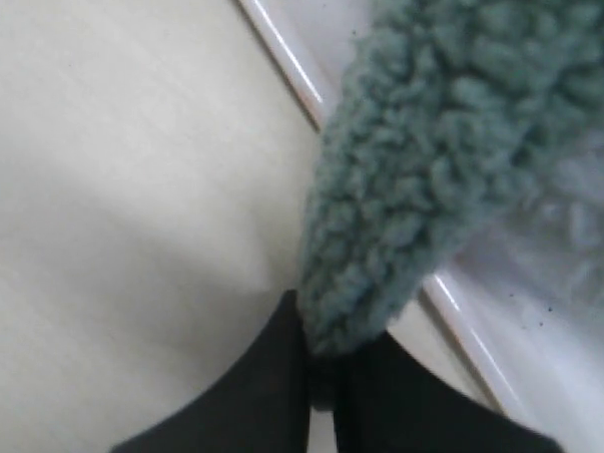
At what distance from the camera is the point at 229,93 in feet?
0.40

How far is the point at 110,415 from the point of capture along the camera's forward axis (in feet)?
0.40

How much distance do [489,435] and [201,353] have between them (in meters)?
0.08

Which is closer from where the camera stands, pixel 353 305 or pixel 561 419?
pixel 353 305

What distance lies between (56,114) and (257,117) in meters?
0.05

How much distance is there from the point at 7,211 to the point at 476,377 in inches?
4.98

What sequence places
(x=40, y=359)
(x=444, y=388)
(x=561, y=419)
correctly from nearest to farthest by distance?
(x=444, y=388) < (x=40, y=359) < (x=561, y=419)

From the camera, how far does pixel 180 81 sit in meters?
0.12

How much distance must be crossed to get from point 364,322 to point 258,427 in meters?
0.04

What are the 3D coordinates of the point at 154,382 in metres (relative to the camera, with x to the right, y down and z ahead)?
(-0.036, 0.038, 0.122)

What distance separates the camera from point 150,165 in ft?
0.40

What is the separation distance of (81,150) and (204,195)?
3.1cm

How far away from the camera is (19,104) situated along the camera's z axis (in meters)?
0.12

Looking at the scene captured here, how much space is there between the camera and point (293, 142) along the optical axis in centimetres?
12.6

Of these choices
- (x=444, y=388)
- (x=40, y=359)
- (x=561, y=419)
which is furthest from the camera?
(x=561, y=419)

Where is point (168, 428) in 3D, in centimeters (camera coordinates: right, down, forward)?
(-1.7, 2.5, 6.3)

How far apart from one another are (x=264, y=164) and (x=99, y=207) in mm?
41

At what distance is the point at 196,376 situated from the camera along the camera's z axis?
0.406ft

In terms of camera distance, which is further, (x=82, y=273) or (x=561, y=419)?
(x=561, y=419)

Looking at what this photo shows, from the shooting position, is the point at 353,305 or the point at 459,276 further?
the point at 459,276

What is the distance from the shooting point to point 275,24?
12.4cm

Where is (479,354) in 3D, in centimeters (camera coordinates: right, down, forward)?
(4.7, 3.4, 13.4)

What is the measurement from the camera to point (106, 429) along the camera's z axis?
0.12m
